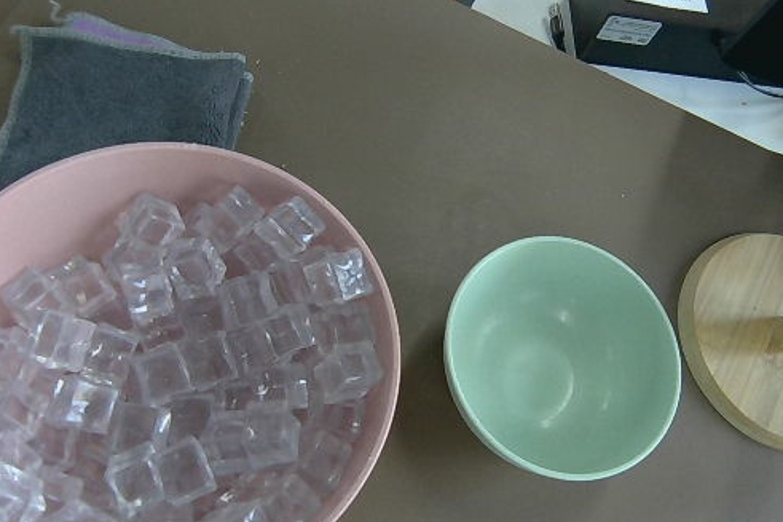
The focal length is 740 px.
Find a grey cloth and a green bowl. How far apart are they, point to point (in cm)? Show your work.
Grey cloth: at (98, 85), depth: about 43.6 cm
Green bowl: at (562, 356), depth: about 43.9 cm
Gap in the image plane: about 31.8 cm
Depth gap = 43.9 - 43.6 = 0.3 cm
Distance = sqrt(gap in the image plane^2 + depth gap^2) = sqrt(31.8^2 + 0.3^2) = 31.8 cm
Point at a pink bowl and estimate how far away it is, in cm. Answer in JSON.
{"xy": [58, 213], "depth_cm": 33.9}
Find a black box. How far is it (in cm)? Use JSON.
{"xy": [672, 40], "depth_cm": 65.9}
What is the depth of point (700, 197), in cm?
52.8
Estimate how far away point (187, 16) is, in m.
0.479
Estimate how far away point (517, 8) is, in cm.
68.4
